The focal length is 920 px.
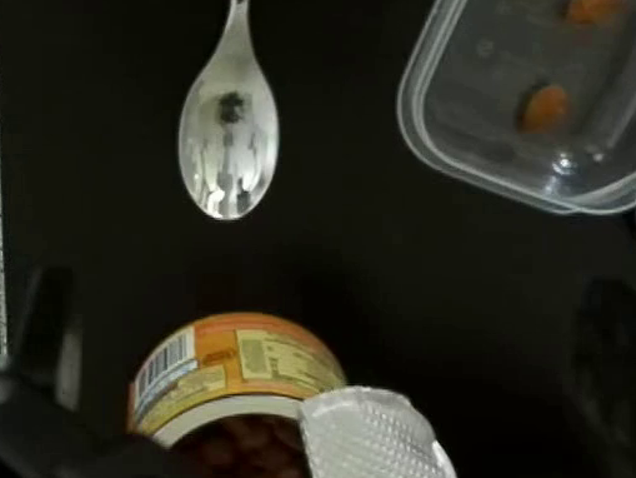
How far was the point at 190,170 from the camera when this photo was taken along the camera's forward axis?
0.31 m

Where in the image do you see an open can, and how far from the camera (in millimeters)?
(243,354), 304 millimeters

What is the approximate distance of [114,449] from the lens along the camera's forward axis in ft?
0.31

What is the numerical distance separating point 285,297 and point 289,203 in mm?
37

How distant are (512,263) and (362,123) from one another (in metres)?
0.08

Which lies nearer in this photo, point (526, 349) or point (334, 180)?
point (334, 180)

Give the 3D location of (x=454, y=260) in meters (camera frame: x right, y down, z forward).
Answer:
(0.047, 0.008, 0.346)

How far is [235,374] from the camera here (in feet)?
0.96

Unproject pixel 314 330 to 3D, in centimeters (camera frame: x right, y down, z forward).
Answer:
(-0.2, 3.4, 34.7)

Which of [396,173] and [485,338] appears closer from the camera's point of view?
[396,173]

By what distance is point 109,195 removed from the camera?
317 millimetres

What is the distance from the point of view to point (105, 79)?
302mm

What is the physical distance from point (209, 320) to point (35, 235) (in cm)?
7.0

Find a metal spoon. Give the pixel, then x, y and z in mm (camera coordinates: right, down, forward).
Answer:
(228,140), at (-30, -33, 306)

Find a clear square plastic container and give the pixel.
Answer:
(417, 80)

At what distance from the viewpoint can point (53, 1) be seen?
290 mm

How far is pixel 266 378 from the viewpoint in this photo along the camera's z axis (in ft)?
0.95

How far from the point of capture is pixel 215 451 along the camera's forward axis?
275mm

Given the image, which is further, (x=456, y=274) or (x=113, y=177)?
(x=456, y=274)

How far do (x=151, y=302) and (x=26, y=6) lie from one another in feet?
0.38
